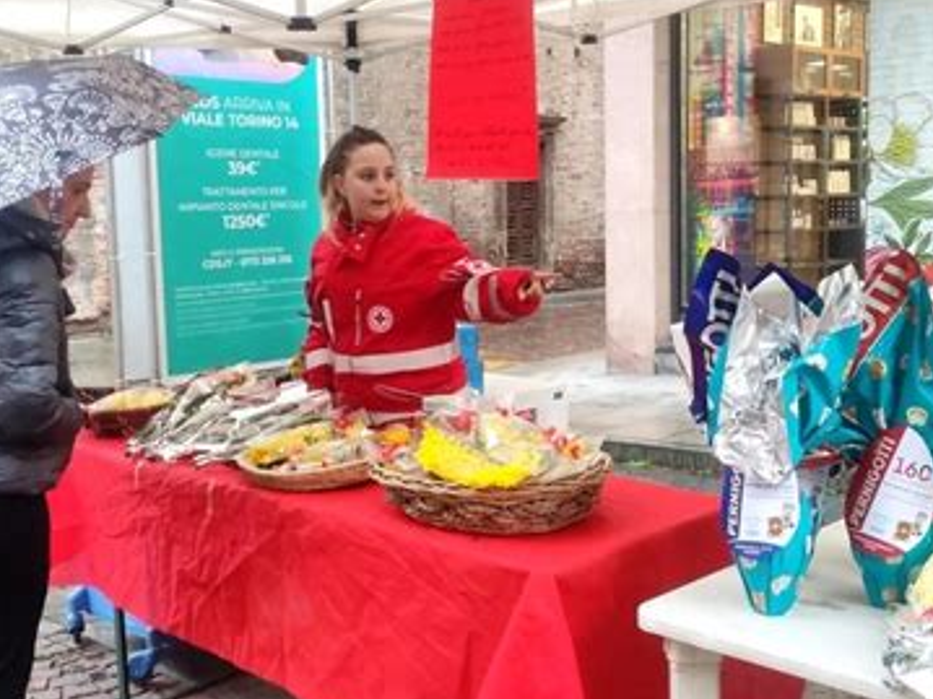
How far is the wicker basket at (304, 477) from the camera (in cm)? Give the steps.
Endpoints: (241, 475), (370, 476)
Actual span ≈ 30.9 cm
Span in pixels = √((370 - 241)² + (476 - 475)²) = 129 px
Focal length ≈ 1140 px
Distance = focal length × actual span / span in pixels = 1140 × 30.9 / 129 = 273.1 cm
